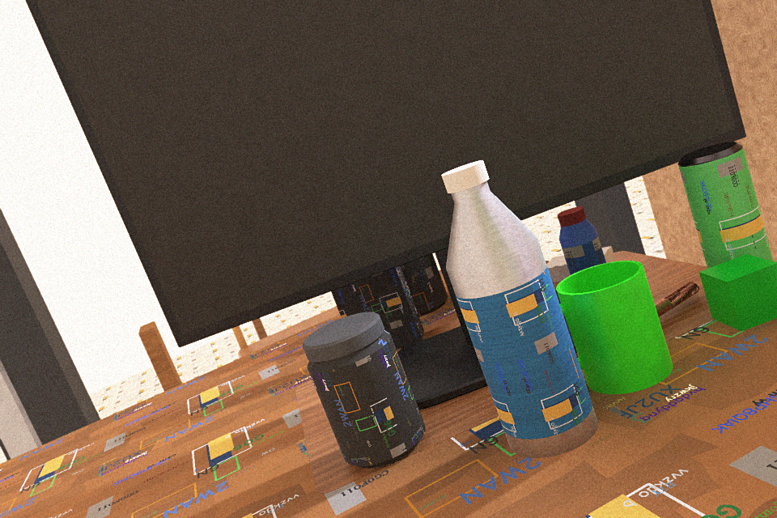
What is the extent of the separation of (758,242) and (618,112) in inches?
7.04

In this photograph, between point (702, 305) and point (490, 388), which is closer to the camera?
point (490, 388)

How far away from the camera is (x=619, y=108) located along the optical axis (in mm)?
668

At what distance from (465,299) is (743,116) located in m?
0.753

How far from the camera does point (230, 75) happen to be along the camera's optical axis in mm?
640

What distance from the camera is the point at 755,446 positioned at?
0.405 metres

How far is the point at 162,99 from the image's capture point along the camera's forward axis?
640 mm

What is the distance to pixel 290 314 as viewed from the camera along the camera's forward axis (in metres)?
4.978

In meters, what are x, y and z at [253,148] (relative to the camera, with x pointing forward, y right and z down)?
(0.653, -0.129, -0.106)

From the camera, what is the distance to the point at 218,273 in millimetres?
670

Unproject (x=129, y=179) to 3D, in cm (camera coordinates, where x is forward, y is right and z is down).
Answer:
(65.0, -24.6, -7.6)

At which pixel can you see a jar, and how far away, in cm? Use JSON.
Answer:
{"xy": [364, 390], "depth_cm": 53.0}

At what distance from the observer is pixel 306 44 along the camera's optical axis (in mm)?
640

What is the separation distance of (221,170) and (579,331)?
0.362m

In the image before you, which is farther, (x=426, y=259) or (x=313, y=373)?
(x=426, y=259)

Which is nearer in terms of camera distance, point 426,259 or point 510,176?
point 510,176

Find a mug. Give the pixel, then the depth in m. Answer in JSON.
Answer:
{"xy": [615, 327], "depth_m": 0.508}

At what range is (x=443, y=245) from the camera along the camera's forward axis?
2.233ft

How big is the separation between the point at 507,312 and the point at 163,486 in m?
0.415
